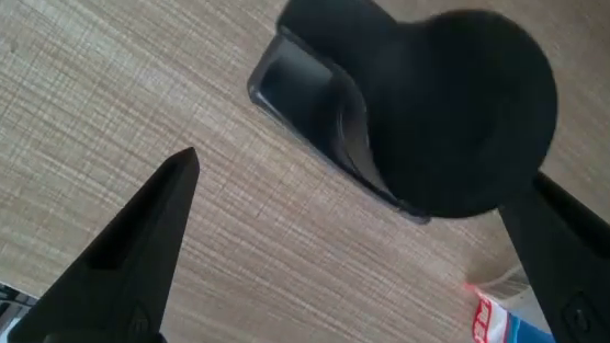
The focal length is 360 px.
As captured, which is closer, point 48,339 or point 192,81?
point 48,339

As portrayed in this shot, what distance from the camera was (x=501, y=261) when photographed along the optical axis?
0.230m

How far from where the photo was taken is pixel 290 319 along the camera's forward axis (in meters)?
0.211

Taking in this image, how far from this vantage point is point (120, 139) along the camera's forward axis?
6.86 inches

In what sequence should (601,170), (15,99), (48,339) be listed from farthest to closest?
(601,170)
(15,99)
(48,339)

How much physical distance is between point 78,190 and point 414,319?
207 mm

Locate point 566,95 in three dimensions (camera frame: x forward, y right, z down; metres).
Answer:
(0.217, 0.161, -0.047)

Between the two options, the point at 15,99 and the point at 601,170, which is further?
the point at 601,170

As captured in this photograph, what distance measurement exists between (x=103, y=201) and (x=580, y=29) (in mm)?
286

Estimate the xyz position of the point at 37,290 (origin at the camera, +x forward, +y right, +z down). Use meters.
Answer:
(0.181, -0.135, 0.061)

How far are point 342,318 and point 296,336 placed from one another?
30mm

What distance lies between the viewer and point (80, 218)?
177mm

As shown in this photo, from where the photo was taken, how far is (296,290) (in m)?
0.208

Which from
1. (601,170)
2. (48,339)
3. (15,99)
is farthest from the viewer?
(601,170)

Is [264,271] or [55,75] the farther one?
[264,271]

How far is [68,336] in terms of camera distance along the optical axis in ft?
0.204

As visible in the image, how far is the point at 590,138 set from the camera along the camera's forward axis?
226 mm

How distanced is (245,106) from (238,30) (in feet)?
0.122

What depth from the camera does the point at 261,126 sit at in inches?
7.34

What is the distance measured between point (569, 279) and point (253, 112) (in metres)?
0.146

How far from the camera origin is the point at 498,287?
0.228m

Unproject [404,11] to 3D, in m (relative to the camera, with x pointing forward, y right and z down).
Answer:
(0.190, 0.053, -0.085)

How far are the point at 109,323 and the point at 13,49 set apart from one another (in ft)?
0.509
